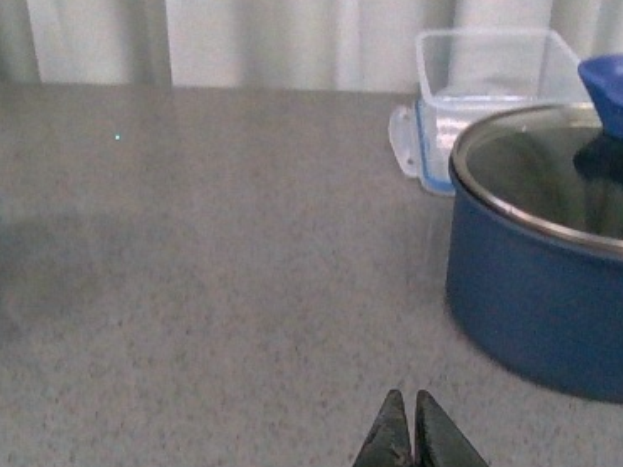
The range from the camera to the spot at pixel <165, 52> is 75.2 cm.
As far as I can tell, the spot at pixel <507, 370> is 33.1 cm from the camera.
The z-distance from the camera to the spot at pixel <86, 141> is 60.7 cm.
The spot at pixel <284, 434> has a depth from the camera of 29.7 cm.
In this image, the depth of the spot at pixel <44, 398> is roughly 31.9 cm.
From the lens, the spot at pixel <37, 160> is about 57.1 cm away.
